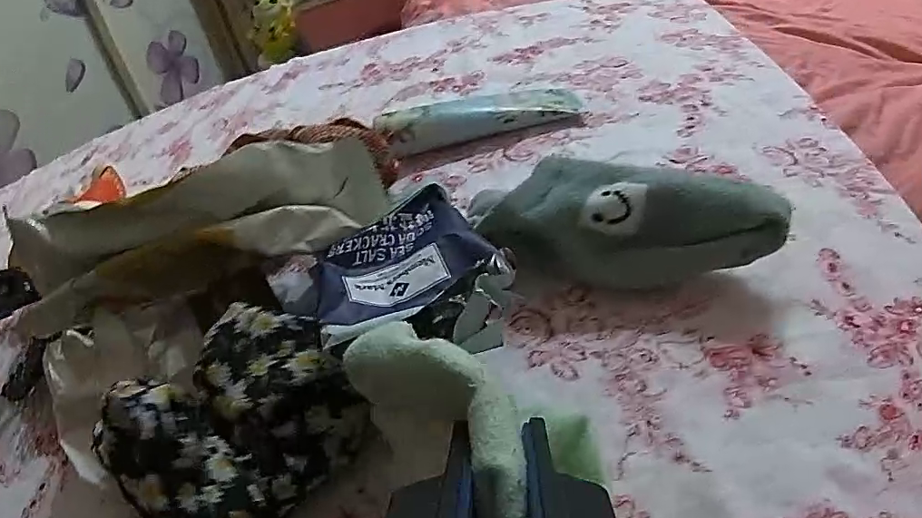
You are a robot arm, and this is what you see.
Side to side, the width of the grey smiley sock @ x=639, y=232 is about 4.1 cm.
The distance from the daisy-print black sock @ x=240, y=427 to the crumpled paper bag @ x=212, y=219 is 6.3 cm.
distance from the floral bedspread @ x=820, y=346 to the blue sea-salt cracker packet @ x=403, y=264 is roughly 13.1 cm
